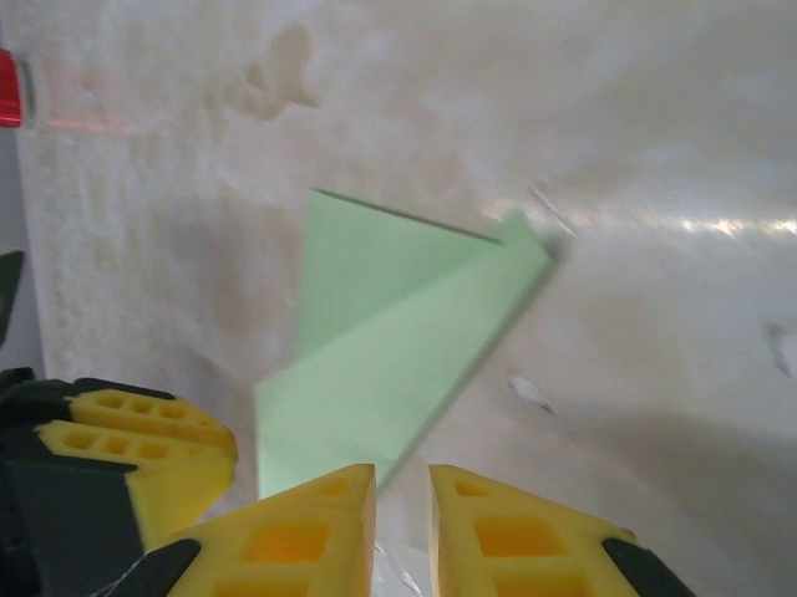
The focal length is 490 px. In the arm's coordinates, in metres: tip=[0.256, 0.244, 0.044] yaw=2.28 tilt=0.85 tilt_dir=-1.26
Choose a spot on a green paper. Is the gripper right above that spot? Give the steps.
Green paper: pixel (371, 384)
Where the gripper would land: (506, 434)
Gap right in the image ≈ -0.048 m
Gap up in the image ≈ 0.001 m
Image right, in the arm's axes = (cos(yaw), sin(yaw)) = (cos(2.28), sin(2.28)) = (-0.651, 0.759)
Image up, in the arm's axes = (-sin(yaw), cos(yaw)) = (-0.759, -0.651)
Move = gap right · image right + gap up · image up = -0.048 · (-0.651, 0.759) + 0.001 · (-0.759, -0.651) = (0.030, -0.037) m
New position = tip + move = (0.256, 0.244) + (0.030, -0.037) = (0.286, 0.207) m
Length of the move = √(0.030² + (-0.037)²) = 0.048 m
Lined up (within 0.02 m)? 0.048 ≥ 0.02, so no
